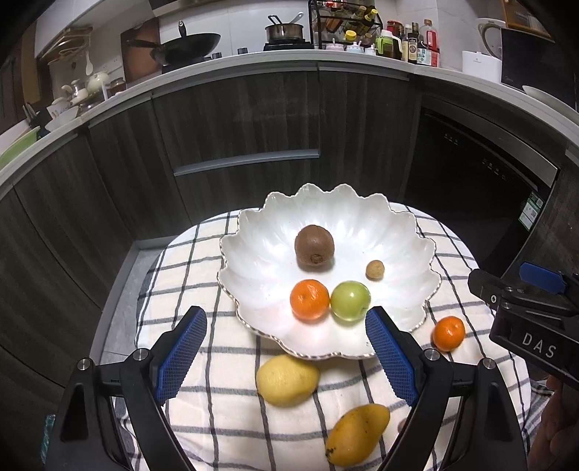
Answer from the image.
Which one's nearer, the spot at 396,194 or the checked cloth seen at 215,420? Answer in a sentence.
The spot at 396,194 and the checked cloth seen at 215,420 differ in depth, and the closer of them is the checked cloth seen at 215,420.

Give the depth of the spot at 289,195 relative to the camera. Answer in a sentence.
The spot at 289,195 appears at a camera distance of 93.7 cm.

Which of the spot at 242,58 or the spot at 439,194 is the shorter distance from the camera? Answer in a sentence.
Of the spot at 242,58 and the spot at 439,194, the lower depth value goes to the spot at 242,58.

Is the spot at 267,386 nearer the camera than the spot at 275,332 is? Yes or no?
yes

